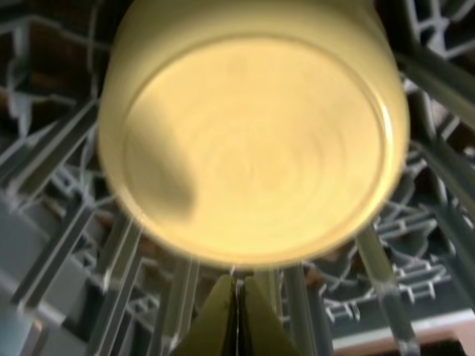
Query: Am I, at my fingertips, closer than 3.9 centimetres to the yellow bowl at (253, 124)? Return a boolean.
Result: false
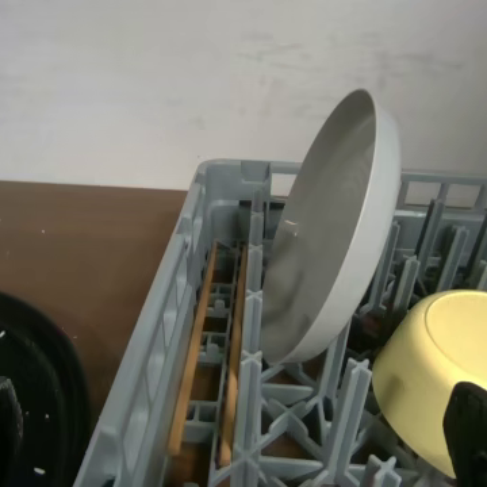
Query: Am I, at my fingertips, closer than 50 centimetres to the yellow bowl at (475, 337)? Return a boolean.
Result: true
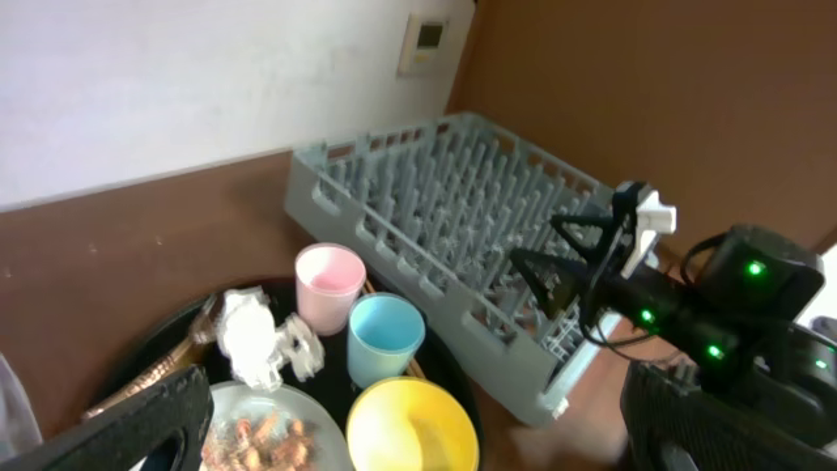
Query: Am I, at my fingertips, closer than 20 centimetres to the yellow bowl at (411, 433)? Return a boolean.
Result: false
